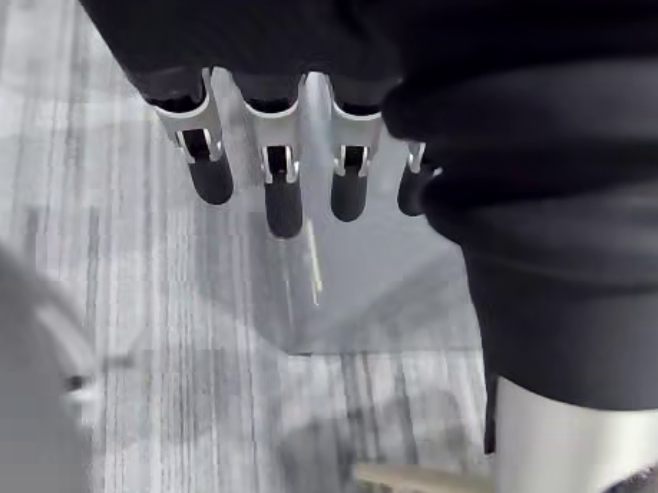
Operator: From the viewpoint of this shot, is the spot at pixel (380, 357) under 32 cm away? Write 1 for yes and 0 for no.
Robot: 0
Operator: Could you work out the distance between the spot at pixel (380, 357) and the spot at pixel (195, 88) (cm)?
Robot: 55.1
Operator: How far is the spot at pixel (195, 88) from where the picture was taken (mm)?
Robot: 118
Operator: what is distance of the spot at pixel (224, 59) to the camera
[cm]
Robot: 8.6
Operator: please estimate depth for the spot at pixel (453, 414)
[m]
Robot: 0.616
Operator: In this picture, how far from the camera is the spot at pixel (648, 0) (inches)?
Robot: 1.6
